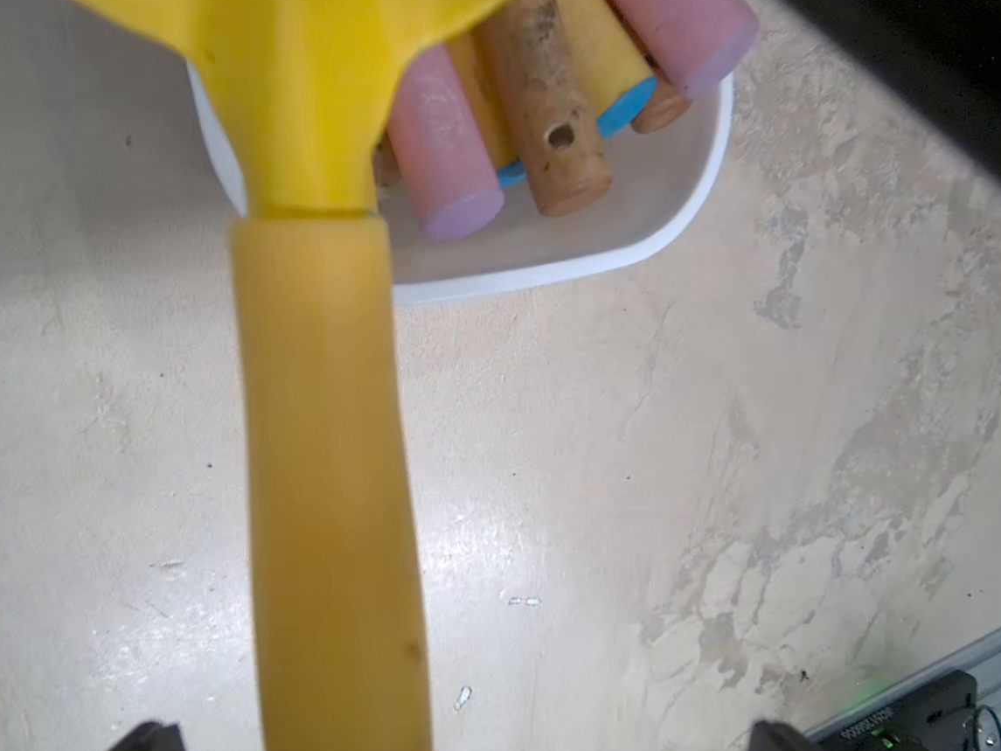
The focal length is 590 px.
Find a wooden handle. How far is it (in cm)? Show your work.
Position in the image: (521, 35)
Edges: (504, 111), (580, 84)
Size in pixels = √((580 − 504)² + (111 − 84)²) = 81 px
Physical size ≈ 2.0 cm
Depth = focal length × physical size / size in pixels = 590 × 2.0 / 81 = 14.6 cm
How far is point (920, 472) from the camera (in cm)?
36.2
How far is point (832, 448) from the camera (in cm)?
33.0
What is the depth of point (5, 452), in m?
0.190
